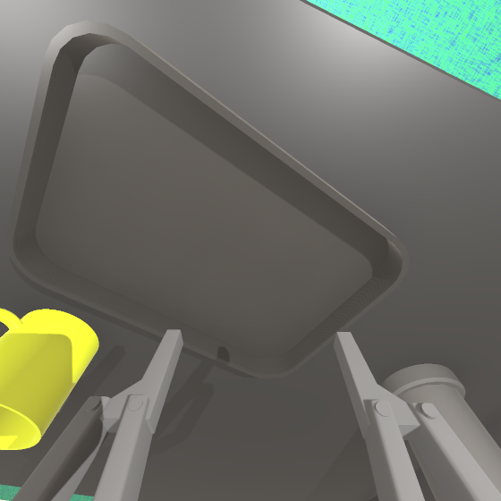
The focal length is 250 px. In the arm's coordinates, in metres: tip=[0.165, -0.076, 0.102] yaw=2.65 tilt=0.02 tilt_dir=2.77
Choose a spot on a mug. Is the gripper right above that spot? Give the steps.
Mug: pixel (38, 371)
Spot straight below the gripper: (255, 240)
Gap right in the image ≈ -0.180 m
Gap up in the image ≈ -0.093 m
Image right, in the arm's axes = (cos(yaw), sin(yaw)) = (cos(2.65), sin(2.65)) = (-0.882, 0.472)
Image up, in the arm's axes = (-sin(yaw), cos(yaw)) = (-0.472, -0.882)
Move = gap right × image right + gap up × image up = -0.180 × (-0.882, 0.472) + (-0.093) × (-0.472, -0.882) = (0.203, -0.003) m
Goal = tip + move = (0.165, -0.076) + (0.203, -0.003) = (0.368, -0.079) m
Length of the move = √(0.203² + (-0.003)²) = 0.203 m
Lined up (within 0.02 m)? 0.203 ≥ 0.02, so no
